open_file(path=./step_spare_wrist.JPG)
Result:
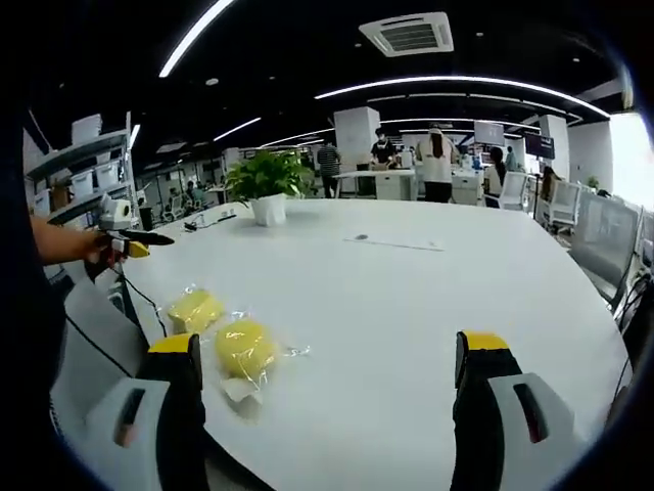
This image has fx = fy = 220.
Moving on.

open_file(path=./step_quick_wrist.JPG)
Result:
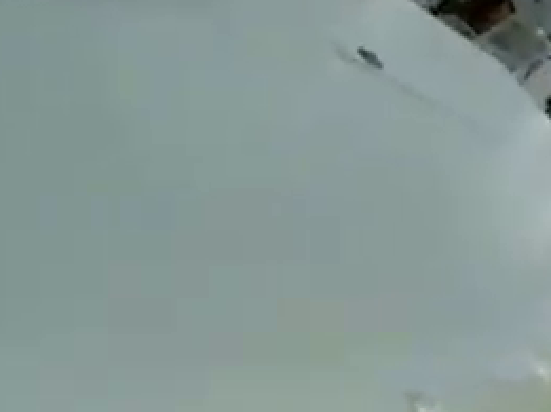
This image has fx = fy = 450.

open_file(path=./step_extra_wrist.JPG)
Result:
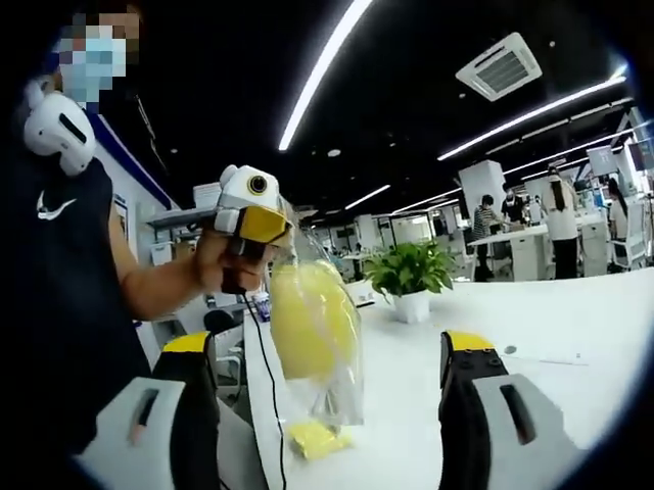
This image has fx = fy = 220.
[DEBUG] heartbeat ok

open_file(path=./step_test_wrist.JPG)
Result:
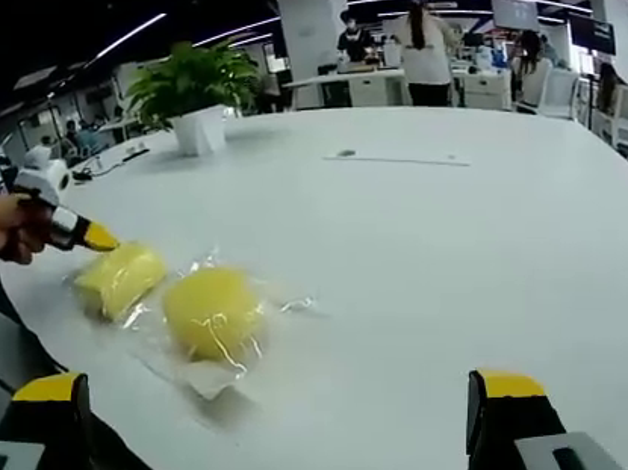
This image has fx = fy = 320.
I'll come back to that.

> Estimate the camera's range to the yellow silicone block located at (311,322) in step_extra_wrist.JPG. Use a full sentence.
As far as I can tell, the yellow silicone block located at (311,322) in step_extra_wrist.JPG is 93 millimeters from the camera.
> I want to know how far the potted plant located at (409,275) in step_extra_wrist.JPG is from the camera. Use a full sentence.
The potted plant located at (409,275) in step_extra_wrist.JPG is at a depth of 707 millimeters.
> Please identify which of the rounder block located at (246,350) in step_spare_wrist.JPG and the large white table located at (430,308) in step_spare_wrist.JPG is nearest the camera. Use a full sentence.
Comparing how far the rounder block located at (246,350) in step_spare_wrist.JPG and the large white table located at (430,308) in step_spare_wrist.JPG are from the camera, the nearer is the rounder block.
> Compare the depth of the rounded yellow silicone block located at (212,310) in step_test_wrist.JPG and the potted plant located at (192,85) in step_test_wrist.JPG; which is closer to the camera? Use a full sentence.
Of the rounded yellow silicone block located at (212,310) in step_test_wrist.JPG and the potted plant located at (192,85) in step_test_wrist.JPG, the shallower in depth is the rounded yellow silicone block.
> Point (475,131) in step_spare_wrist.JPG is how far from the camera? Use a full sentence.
Along the camera's viewing axis, point (475,131) in step_spare_wrist.JPG is 2203 millimeters out.
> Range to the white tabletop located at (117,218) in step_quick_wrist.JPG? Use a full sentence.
From the lens, the white tabletop located at (117,218) in step_quick_wrist.JPG is about 194 millimeters away.
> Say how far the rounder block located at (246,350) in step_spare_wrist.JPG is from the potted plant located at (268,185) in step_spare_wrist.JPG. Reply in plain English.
Straight-line distance, the rounder block located at (246,350) in step_spare_wrist.JPG to the potted plant located at (268,185) in step_spare_wrist.JPG: 713 millimeters.
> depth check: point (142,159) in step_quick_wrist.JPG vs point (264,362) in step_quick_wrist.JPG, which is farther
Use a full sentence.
Looking at point (142,159) in step_quick_wrist.JPG and point (264,362) in step_quick_wrist.JPG, the one further back is point (142,159) in step_quick_wrist.JPG.
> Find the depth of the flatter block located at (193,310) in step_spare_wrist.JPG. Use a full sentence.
The camera depth at the flatter block located at (193,310) in step_spare_wrist.JPG is 301 millimeters.
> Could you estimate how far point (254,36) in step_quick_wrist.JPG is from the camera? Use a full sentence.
The depth of point (254,36) in step_quick_wrist.JPG is 386 millimeters.
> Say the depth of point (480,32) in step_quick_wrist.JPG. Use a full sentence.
Relative to the camera, point (480,32) in step_quick_wrist.JPG sits at a depth of 2652 millimeters.
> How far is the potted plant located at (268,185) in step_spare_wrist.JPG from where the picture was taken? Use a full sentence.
The camera depth at the potted plant located at (268,185) in step_spare_wrist.JPG is 821 millimeters.
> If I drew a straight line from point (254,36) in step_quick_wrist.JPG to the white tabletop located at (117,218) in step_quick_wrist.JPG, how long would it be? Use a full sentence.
The vector from point (254,36) in step_quick_wrist.JPG to the white tabletop located at (117,218) in step_quick_wrist.JPG has a length of 250 millimeters.
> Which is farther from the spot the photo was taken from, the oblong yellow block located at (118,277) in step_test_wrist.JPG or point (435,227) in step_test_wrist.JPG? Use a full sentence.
Between the oblong yellow block located at (118,277) in step_test_wrist.JPG and point (435,227) in step_test_wrist.JPG, the object deeper in the scene is point (435,227) in step_test_wrist.JPG.
